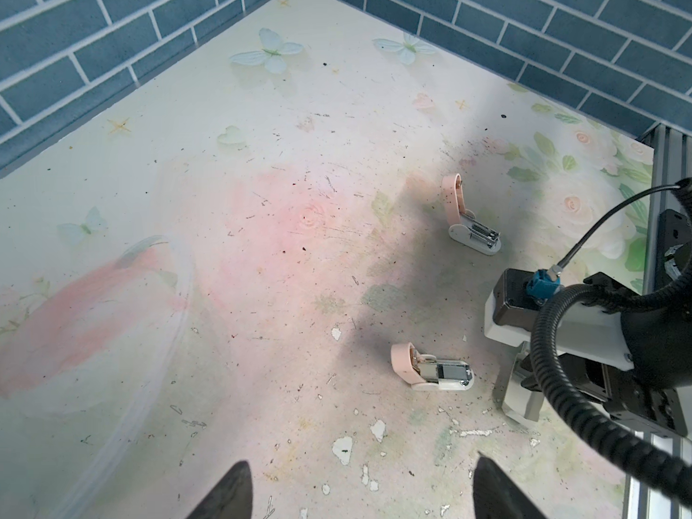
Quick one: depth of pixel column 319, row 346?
Approximately 31.0cm.
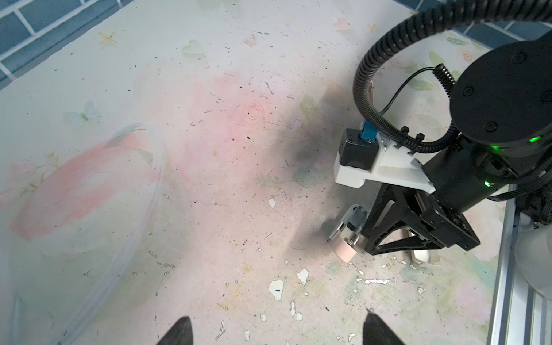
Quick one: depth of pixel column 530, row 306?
Approximately 31.7cm.
